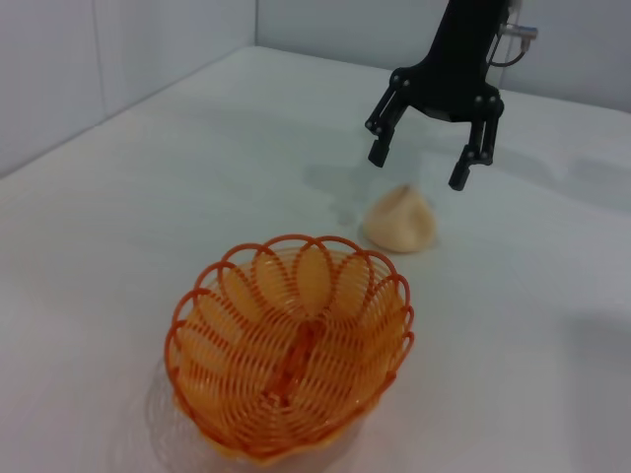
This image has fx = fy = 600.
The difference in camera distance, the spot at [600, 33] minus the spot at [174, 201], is 272 mm.
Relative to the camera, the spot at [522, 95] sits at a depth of 869 mm.
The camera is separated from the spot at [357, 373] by 356 mm.
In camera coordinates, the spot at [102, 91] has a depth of 628 mm.
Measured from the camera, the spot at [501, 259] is 505 mm away.
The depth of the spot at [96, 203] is 521 mm.
